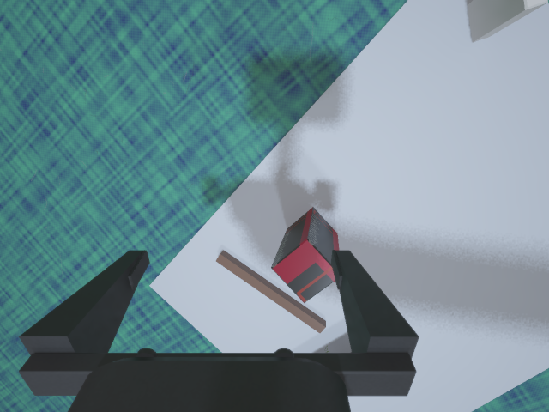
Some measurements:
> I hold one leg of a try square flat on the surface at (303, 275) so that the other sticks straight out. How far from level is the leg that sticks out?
90°.
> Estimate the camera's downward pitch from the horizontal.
73°.
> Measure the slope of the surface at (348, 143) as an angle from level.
0°.
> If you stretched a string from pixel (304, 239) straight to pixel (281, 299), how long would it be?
4.3 inches.
